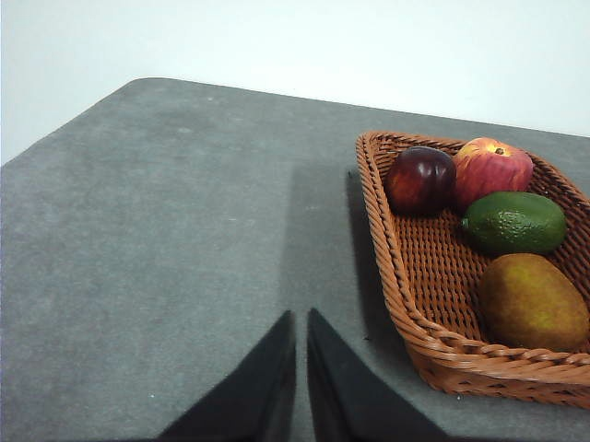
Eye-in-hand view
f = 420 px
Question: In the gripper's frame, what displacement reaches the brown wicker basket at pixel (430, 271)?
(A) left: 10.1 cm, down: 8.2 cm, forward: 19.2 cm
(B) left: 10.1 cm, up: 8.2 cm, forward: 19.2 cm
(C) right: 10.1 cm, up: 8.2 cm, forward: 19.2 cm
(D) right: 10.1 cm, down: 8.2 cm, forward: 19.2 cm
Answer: D

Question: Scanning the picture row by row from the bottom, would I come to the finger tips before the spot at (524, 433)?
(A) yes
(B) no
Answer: B

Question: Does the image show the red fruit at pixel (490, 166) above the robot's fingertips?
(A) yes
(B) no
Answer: A

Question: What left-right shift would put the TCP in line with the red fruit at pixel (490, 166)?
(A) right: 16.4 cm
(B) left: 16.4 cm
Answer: A

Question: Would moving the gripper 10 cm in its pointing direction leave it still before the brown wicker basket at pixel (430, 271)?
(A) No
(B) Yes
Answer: B

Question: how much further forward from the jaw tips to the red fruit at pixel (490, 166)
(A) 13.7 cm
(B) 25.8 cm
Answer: B

